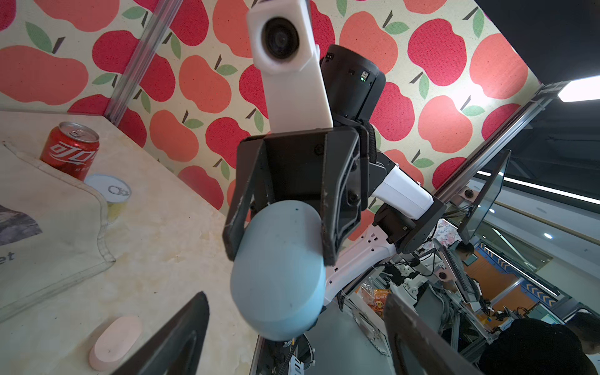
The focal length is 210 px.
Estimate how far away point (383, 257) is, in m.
0.438
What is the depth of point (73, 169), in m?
0.386
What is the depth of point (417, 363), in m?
0.076
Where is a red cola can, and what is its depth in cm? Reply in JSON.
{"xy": [72, 146], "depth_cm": 36.7}
